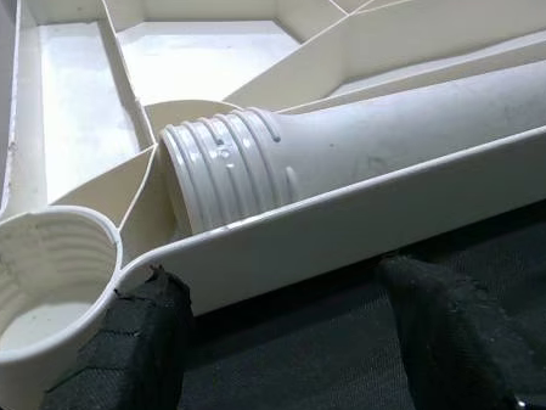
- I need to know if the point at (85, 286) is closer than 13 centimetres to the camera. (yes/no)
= No
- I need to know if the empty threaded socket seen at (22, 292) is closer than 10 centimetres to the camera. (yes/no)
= No
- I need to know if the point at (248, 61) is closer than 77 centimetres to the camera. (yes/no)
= Yes
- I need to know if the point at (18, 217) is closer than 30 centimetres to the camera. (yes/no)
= Yes
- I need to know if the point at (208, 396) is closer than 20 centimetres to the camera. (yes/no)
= Yes
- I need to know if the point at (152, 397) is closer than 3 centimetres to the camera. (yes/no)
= No
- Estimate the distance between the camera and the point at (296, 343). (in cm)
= 15.7
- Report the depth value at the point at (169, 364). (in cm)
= 8.3
